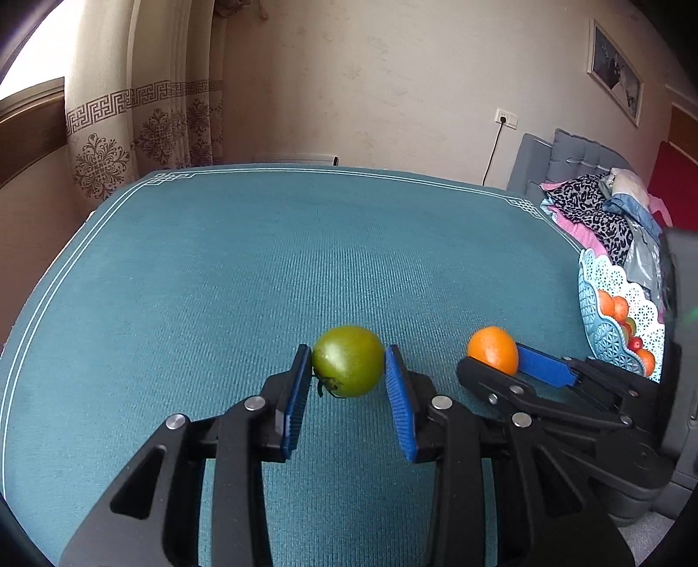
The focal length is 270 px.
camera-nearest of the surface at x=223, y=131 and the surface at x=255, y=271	surface at x=255, y=271
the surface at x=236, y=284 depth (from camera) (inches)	8
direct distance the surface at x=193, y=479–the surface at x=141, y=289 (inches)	7
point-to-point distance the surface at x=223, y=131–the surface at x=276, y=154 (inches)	12
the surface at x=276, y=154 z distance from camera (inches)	48
